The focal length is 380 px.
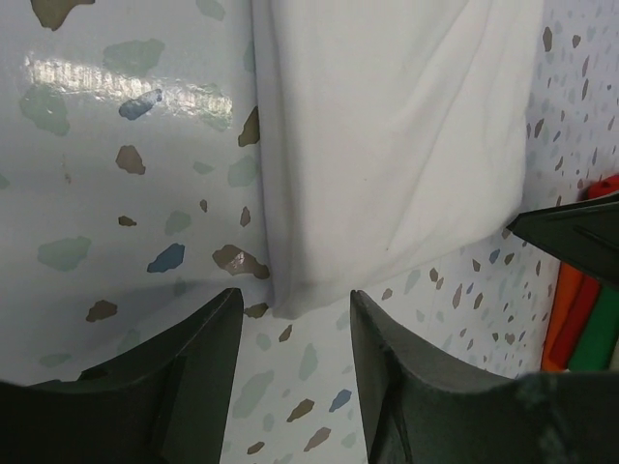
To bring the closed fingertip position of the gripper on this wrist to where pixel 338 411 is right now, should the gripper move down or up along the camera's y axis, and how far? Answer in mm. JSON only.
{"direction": "down", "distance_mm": 87}

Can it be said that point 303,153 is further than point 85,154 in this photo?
Yes

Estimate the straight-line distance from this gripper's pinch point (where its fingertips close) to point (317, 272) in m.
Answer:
0.019

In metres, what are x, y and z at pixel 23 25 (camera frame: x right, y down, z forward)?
(-0.083, -0.060, 0.106)

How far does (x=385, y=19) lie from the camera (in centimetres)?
16.6

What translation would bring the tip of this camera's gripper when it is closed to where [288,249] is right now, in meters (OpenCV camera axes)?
(-0.003, -0.018, 0.013)

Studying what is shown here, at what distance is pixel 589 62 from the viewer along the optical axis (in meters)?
0.371

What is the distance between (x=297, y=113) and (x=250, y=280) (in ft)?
0.254

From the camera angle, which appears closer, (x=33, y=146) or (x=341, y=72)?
(x=33, y=146)

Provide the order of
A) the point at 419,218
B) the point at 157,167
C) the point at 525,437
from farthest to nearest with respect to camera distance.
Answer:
the point at 419,218 > the point at 157,167 > the point at 525,437

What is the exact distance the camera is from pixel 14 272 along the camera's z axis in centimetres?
11.7

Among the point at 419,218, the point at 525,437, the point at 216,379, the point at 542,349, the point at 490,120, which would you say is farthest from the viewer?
the point at 542,349

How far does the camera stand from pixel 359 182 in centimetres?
17.1

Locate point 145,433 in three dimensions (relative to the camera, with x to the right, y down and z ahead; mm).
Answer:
(-28, 33, 61)

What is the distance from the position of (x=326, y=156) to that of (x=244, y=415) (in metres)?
0.134

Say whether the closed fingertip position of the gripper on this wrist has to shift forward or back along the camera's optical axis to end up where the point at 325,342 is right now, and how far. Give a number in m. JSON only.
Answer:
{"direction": "forward", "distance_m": 0.067}

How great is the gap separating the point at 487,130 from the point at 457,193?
0.152 feet

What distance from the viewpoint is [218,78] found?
0.144 m

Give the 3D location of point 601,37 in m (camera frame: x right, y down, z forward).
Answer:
(0.286, -0.199, 0.375)

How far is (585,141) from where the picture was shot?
0.413 metres

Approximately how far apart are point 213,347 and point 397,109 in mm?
139

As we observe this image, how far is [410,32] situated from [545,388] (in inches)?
7.16

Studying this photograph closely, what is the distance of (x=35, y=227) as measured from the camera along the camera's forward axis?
0.387ft

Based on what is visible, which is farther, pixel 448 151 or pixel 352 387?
pixel 352 387

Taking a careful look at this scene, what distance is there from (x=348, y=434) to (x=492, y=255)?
0.193 meters

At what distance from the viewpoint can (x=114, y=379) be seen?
66 millimetres

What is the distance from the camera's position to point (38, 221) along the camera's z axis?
0.118 meters
